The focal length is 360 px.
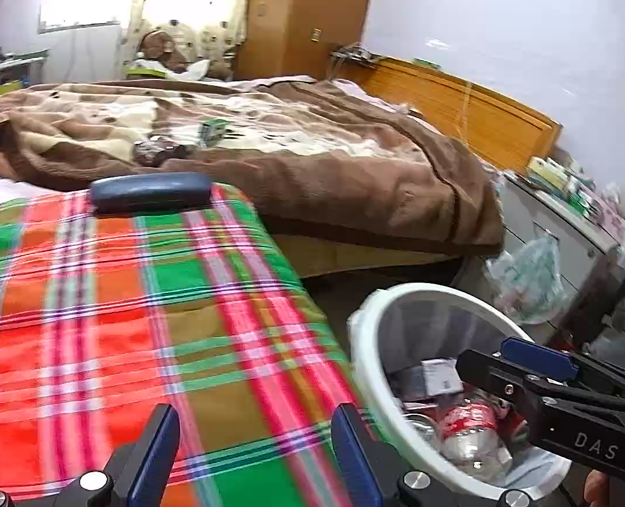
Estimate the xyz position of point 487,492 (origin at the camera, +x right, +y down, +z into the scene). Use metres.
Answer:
(0.120, 0.143, 0.171)

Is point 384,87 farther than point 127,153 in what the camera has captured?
Yes

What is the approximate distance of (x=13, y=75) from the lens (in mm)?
1404

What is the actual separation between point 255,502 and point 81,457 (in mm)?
99

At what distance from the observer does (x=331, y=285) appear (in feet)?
3.812

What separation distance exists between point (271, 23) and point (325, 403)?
2.320 m

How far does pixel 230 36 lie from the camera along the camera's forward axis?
2.240 metres

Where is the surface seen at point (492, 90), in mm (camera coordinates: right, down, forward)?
(786, -731, 1293)

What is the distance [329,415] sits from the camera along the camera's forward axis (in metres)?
0.206

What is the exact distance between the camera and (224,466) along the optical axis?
162mm

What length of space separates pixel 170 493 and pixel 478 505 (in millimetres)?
149

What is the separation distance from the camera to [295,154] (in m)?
0.844

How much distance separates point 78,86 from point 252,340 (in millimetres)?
1586

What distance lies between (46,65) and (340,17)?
6.414 ft

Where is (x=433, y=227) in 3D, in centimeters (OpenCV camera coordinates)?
(32.0, -7.8, 91.5)

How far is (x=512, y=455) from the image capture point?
0.911 feet

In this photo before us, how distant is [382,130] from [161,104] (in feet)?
2.467

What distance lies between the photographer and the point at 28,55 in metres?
1.562

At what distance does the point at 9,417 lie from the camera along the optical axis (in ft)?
0.450

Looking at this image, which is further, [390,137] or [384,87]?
[384,87]

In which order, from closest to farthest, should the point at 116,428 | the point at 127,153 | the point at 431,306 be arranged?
the point at 116,428 → the point at 431,306 → the point at 127,153

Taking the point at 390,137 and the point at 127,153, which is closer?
the point at 127,153

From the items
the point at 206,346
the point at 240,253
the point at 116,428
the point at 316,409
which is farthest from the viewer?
the point at 240,253
